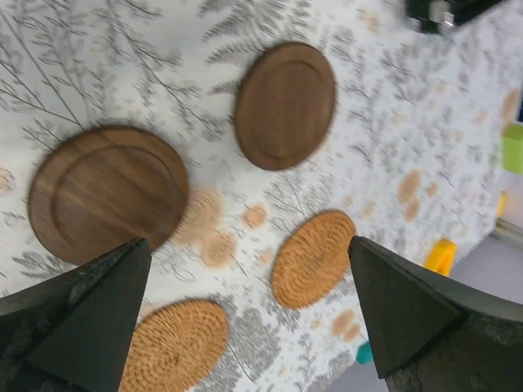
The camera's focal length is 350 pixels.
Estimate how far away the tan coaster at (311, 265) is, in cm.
33.7
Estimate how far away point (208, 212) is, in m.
0.252
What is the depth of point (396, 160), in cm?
36.0
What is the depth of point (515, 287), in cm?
55.3
